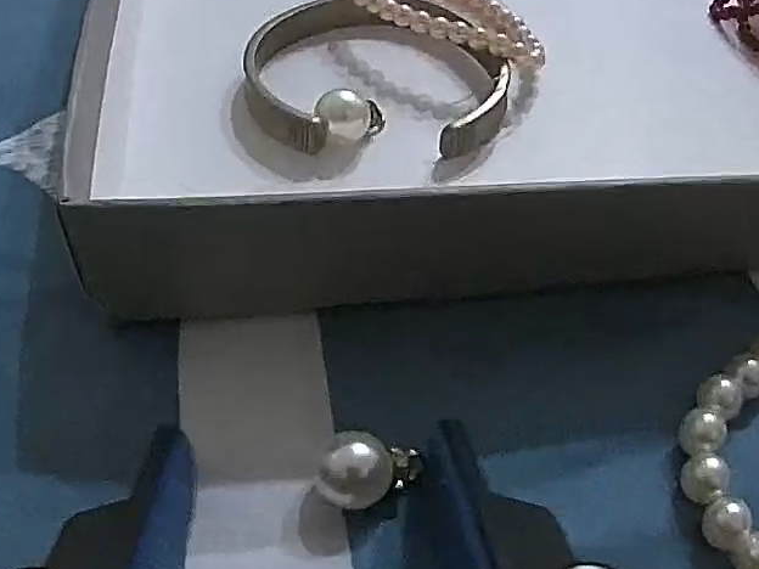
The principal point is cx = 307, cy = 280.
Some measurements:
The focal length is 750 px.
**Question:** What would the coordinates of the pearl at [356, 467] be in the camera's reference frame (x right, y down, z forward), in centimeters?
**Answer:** (0.7, 3.5, 12.0)

